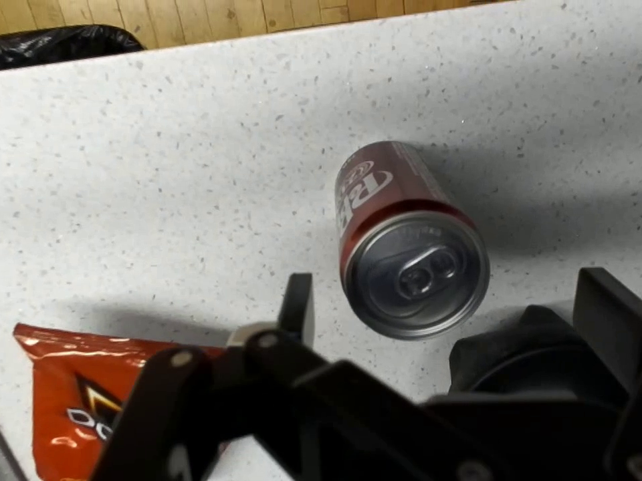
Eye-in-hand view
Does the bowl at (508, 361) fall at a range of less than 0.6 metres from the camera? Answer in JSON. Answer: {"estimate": true}
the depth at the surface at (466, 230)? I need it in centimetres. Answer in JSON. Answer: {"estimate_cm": 16.7}
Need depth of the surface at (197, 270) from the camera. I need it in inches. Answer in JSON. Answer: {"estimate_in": 11.4}
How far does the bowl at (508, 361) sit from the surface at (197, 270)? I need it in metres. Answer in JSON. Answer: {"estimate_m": 0.180}
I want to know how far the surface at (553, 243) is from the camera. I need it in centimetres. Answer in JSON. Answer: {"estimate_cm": 27.8}
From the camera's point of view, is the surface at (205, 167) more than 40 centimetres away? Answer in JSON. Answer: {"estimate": false}
